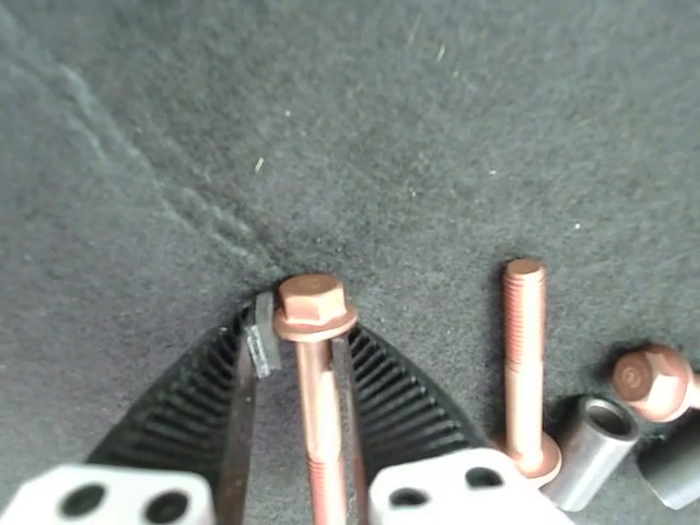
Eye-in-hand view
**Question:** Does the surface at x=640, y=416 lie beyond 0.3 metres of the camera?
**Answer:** no

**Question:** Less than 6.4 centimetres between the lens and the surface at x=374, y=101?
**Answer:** no

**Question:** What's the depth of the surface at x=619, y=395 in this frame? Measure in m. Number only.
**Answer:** 0.129

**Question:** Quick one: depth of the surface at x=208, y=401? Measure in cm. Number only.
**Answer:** 9.3

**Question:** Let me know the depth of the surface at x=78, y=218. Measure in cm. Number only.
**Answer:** 11.5

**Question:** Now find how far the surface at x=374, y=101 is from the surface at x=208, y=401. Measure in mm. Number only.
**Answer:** 66

